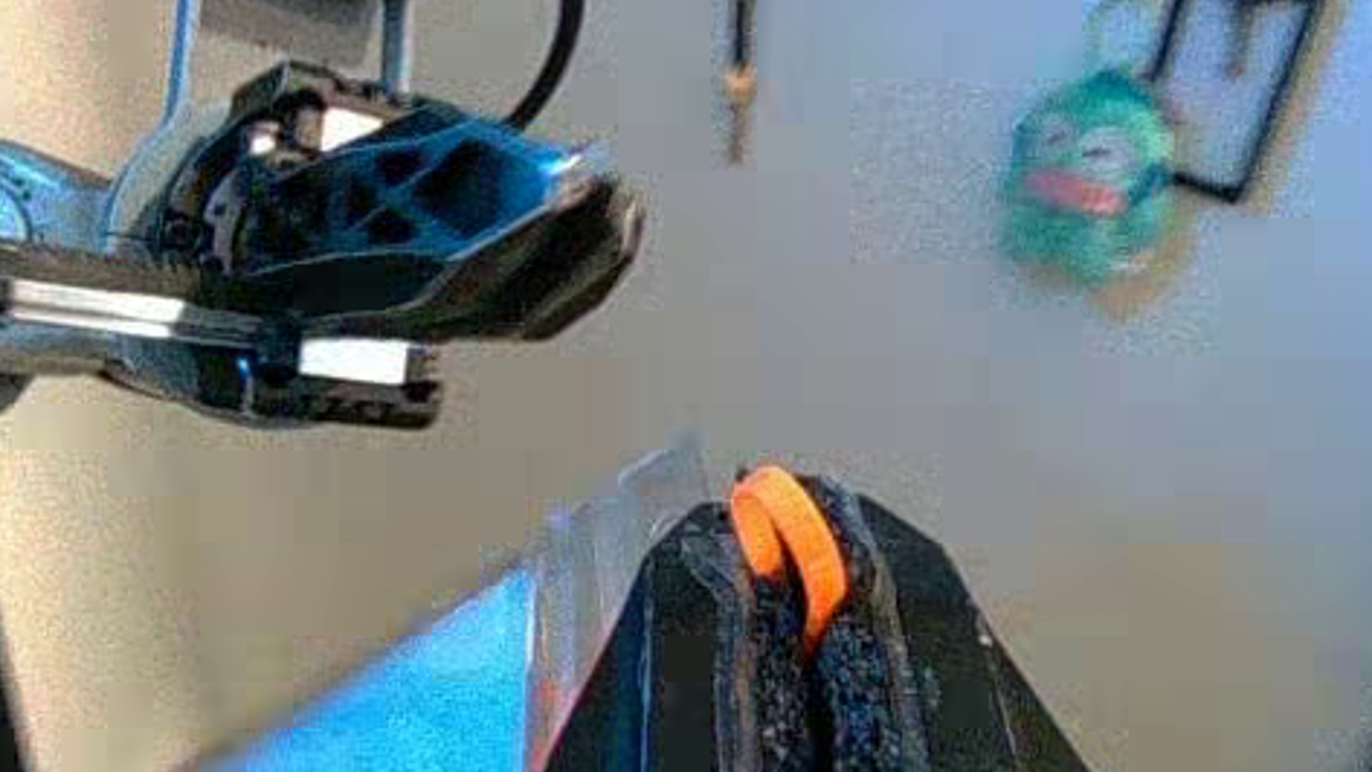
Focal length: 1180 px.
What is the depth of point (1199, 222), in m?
0.543
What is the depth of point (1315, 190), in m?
0.518
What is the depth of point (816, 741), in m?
0.078
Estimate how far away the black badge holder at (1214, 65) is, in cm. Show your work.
True span ≈ 6.2 cm
Opposite edges: (1158, 47), (1296, 93)
Span in the image = √((1296 − 1158)² + (93 − 47)²) = 145 px
Depth = focal length × true span ÷ span in the image = 1180 × 6.2 ÷ 145 = 50.5 cm
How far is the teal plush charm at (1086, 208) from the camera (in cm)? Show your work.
True span ≈ 9.9 cm
Opposite edges: (1083, 282), (1093, 74)
Span in the image = √((1093 − 1083)² + (282 − 74)²) = 208 px
Depth = focal length × true span ÷ span in the image = 1180 × 9.9 ÷ 208 = 56.2 cm
